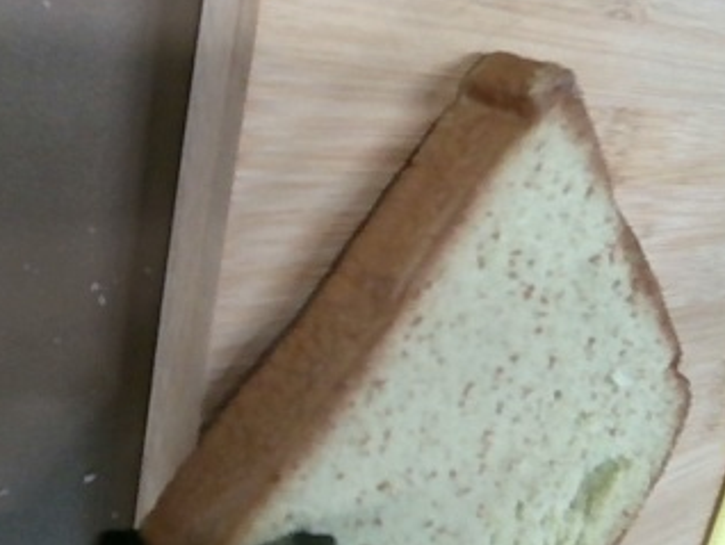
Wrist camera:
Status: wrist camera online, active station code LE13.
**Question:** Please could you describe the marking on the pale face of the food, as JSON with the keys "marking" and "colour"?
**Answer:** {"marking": "small specks", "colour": "brown"}

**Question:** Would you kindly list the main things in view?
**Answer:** Bread slice, wooden board, dark grey surface, black gripper tips

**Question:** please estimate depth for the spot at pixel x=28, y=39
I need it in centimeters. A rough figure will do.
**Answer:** 13

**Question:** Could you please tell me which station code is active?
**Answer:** The active station code is LE13.

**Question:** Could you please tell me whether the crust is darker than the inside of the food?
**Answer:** Yes, it is darker.

